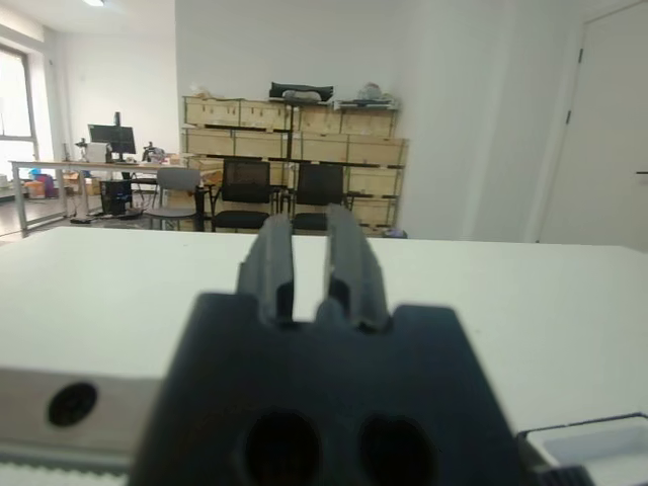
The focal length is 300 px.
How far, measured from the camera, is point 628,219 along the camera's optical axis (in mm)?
1846

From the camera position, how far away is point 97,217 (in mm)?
3251

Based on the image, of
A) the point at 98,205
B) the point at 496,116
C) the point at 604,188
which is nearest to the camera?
the point at 604,188

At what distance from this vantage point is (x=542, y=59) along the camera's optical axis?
89.82 inches

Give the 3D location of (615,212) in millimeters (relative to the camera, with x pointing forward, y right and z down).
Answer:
(1932, 2049, -215)

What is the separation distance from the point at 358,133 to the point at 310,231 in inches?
42.05

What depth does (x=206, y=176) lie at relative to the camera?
8.327ft

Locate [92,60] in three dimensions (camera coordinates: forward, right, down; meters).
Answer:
(3.400, -2.470, -2.132)

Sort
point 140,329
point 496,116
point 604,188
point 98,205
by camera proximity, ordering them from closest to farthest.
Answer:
1. point 140,329
2. point 604,188
3. point 496,116
4. point 98,205

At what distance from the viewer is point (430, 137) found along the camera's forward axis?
2585 millimetres

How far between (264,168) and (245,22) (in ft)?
4.45

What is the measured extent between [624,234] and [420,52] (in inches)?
77.82

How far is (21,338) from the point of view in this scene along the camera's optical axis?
0.27 metres

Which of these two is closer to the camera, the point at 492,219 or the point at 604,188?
the point at 604,188

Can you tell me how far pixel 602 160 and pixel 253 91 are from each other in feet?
9.20

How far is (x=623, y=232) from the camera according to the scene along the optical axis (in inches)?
73.89

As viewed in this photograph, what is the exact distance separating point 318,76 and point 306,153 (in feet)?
2.50

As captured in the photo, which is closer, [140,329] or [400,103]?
[140,329]

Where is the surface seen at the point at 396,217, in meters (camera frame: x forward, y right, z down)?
(2.903, 0.875, -0.266)

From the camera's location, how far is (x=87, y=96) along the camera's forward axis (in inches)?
137.61

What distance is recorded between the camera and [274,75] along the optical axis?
277.9 cm

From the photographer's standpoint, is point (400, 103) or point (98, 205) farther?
point (98, 205)

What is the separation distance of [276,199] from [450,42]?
189.5 centimetres
